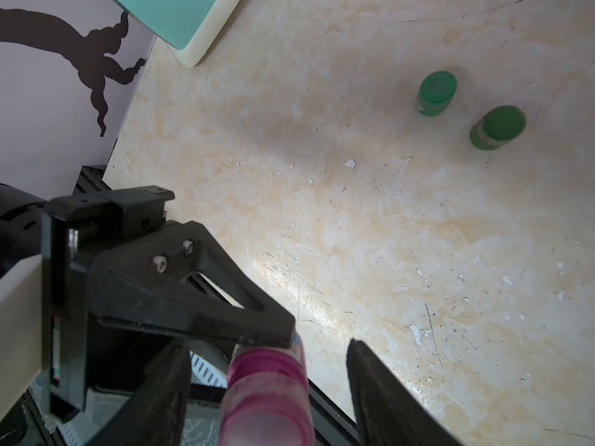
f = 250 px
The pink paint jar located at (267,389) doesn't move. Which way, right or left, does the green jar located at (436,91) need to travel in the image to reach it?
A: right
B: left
B: left
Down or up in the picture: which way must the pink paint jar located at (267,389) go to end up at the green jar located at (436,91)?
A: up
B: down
A: up
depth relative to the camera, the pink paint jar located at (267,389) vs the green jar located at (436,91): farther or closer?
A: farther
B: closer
B: closer
